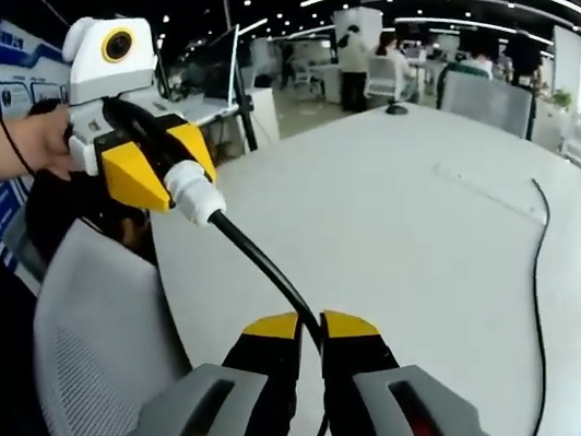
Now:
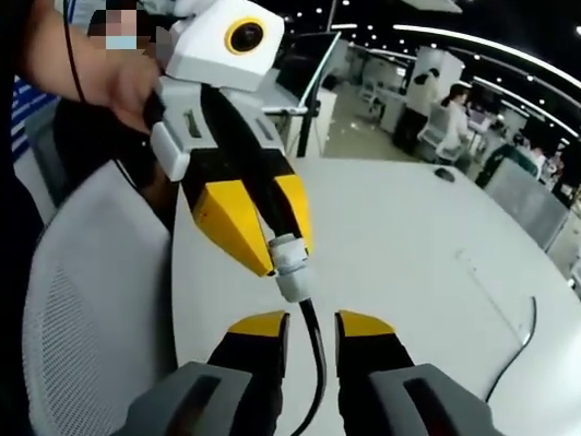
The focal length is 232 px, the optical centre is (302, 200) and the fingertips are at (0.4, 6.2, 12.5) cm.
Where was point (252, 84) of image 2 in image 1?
[143, 81]
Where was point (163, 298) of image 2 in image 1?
[168, 328]
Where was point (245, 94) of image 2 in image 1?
[140, 91]
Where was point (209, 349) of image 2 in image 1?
[221, 353]
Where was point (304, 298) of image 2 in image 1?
[207, 212]
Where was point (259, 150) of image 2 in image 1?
[152, 119]
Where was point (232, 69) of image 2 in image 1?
[118, 75]
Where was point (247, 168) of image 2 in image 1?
[139, 133]
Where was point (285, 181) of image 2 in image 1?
[178, 130]
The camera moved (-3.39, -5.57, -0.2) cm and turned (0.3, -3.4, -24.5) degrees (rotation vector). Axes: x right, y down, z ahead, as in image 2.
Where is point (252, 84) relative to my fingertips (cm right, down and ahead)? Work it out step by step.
Match in image 1: (143, 81)
Lens distortion: too large to triangulate
Depth by eye ~ 16.0 cm
Right of the camera ~ -3.8 cm
Down from the camera ~ -8.9 cm
From the fingertips = (right, down, depth) - fingertips = (-3.8, -8.9, 16.0) - (0.4, 6.2, 12.5) = (-4.2, -15.1, 3.5) cm
Would the fingertips close on that exact spot? no
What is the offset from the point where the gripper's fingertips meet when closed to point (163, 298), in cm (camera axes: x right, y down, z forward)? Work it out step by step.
Match in image 1: (168, 328)
Lens distortion: too large to triangulate
Depth by eye ~ 27.3 cm
Right of the camera ~ -20.5 cm
Down from the camera ~ 14.4 cm
From the fingertips = (right, down, depth) - fingertips = (-20.5, 14.4, 27.3) - (0.4, 6.2, 12.5) = (-20.9, 8.2, 14.8) cm
Would the fingertips close on that exact spot? no
